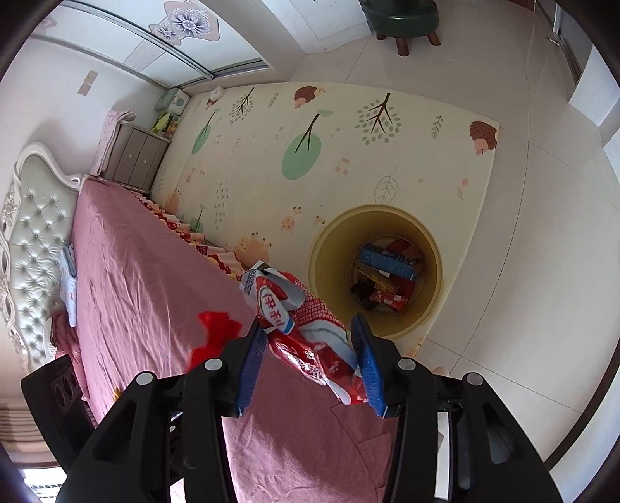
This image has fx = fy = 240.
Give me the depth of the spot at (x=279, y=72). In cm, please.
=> about 89.8cm
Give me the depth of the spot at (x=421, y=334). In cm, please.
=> about 64.2cm
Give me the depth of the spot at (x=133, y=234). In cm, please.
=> about 59.2cm
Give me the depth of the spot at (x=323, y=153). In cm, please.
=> about 82.9cm
